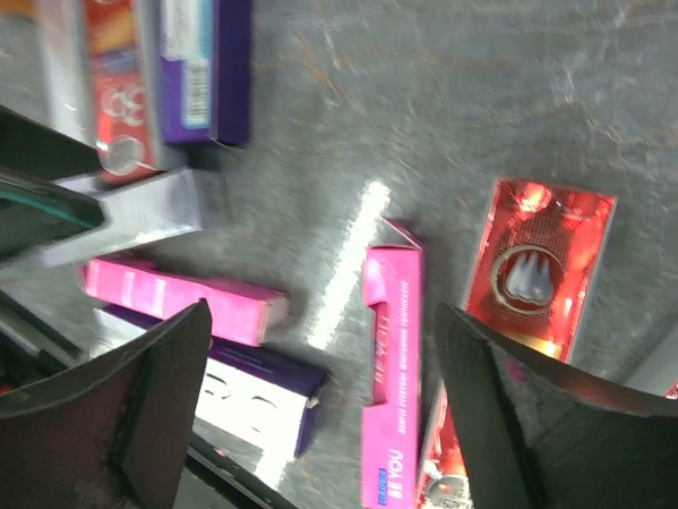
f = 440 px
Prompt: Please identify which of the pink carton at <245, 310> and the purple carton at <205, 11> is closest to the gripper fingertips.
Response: the pink carton

